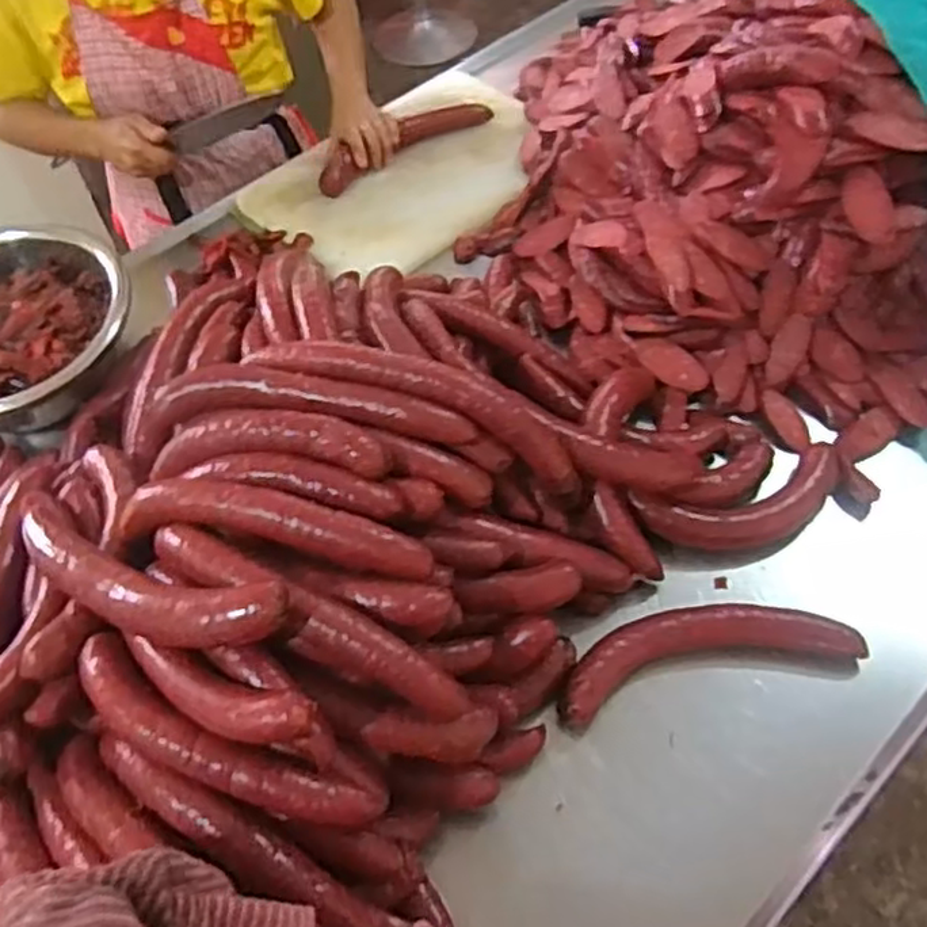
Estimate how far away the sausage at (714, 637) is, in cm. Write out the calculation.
Edges: (559, 707), (861, 635)
Real size: about 28.2 cm
Size in pixels = sqrt((861 - 559)^2 + (707 - 635)^2) = 310 px
Focal length: about 880 px
Distance from the camera = focal length * real size / size in pixels = 880 * 28.2 / 310 = 80.1 cm
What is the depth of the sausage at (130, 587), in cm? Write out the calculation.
Edges: (21, 523), (282, 623)
Real size: about 22.3 cm
Size in pixels = sqrt((282 - 21)^2 + (623 - 523)^2) = 280 px
Distance from the camera = focal length * real size / size in pixels = 880 * 22.3 / 280 = 70.1 cm
